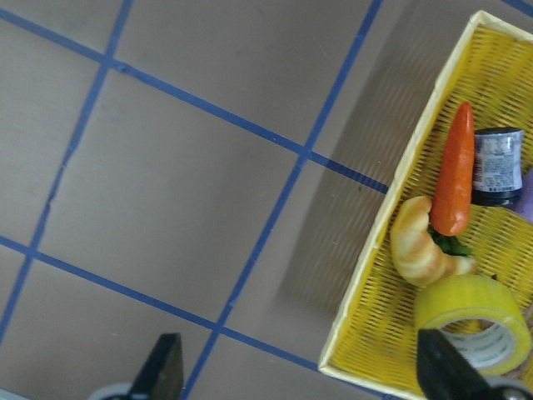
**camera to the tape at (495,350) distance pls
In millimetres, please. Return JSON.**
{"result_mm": 420}

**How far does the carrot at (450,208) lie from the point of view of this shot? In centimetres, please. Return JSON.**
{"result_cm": 41.0}

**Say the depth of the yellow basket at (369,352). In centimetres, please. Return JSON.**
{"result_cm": 45.4}

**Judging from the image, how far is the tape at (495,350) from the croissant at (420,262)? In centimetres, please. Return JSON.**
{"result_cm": 12.9}

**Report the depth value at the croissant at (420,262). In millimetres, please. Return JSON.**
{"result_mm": 414}

